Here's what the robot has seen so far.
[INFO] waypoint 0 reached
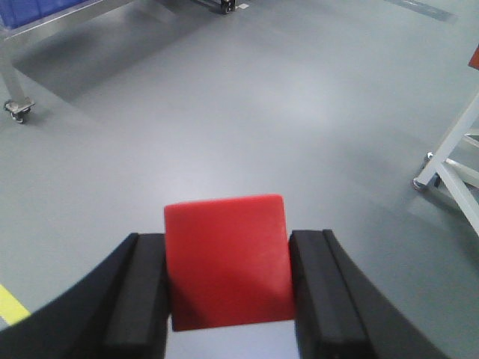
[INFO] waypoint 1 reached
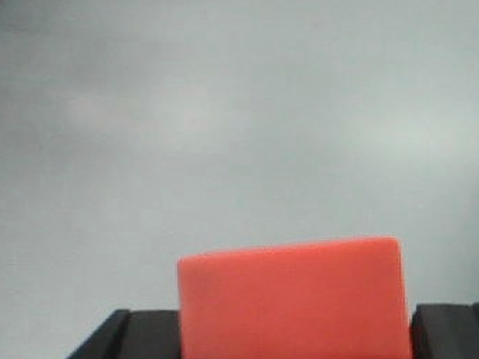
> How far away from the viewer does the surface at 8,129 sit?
1.55 metres.
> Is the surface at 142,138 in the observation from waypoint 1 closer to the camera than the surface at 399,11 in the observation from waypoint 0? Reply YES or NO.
YES.
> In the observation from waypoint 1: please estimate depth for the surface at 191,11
1.88 metres.
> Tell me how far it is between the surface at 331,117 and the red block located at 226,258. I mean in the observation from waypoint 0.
1.72 metres.
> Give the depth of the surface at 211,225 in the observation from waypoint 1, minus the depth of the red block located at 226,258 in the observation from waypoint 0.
1.26 metres.
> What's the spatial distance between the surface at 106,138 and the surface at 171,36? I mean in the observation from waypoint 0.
0.86 metres.
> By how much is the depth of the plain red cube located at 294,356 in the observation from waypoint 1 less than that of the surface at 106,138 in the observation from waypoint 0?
1.41 metres.
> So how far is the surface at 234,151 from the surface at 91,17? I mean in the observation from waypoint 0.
0.80 metres.
